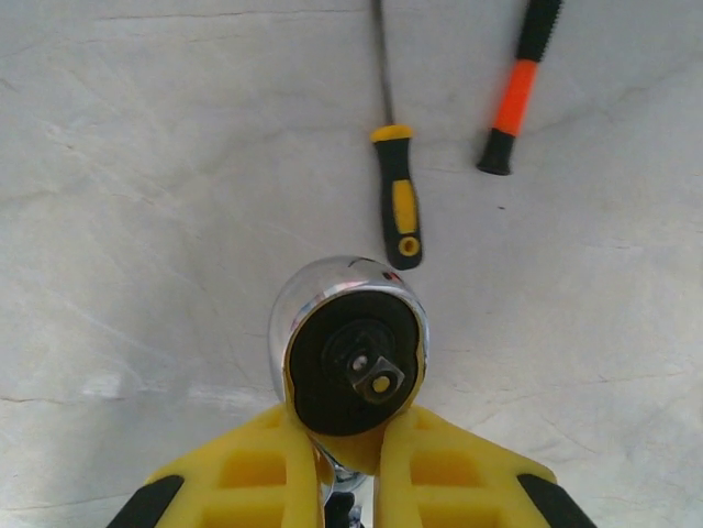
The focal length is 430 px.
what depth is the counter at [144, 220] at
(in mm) Looks like 172 millimetres.
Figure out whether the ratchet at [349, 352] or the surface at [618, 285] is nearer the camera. That's the ratchet at [349, 352].
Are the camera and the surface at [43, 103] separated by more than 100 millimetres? yes
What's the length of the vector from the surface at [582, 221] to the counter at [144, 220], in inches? That's roughly 8.2 inches.
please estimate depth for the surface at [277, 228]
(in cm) The camera is 18.5 centimetres from the surface at [277, 228].
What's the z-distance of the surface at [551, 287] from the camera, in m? Maybe 0.226 metres.
